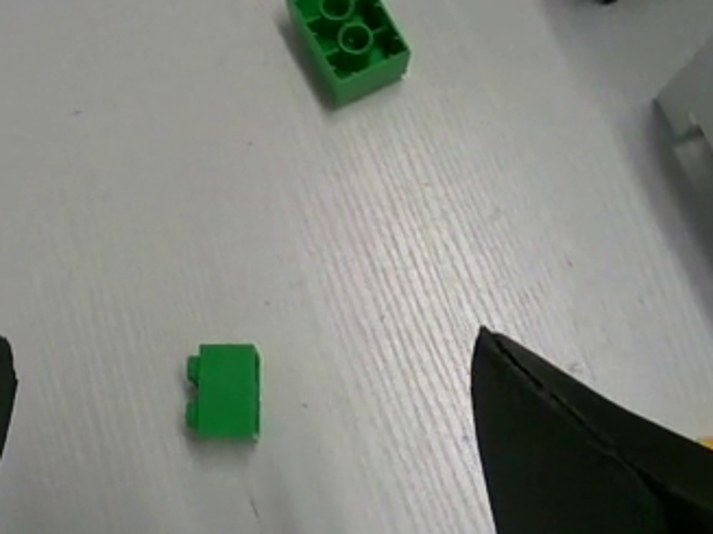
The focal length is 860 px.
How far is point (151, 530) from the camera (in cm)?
31.0
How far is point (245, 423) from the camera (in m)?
0.29
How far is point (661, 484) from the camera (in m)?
0.08
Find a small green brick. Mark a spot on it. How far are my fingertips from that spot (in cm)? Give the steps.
Where the fingertips would meet: at (241, 352), depth ≈ 14.9 cm
Small green brick: at (223, 391), depth ≈ 29.0 cm
Ahead = object depth - fingertip depth = 29.0 - 14.9 = 14.1 cm
Right of the fingertips ≈ -1.2 cm
Down from the fingertips ≈ 2.9 cm
Total distance = √(ahead² + right² + down²) = √(14.1² + (-1.2)² + 2.9²) = 14.4 cm
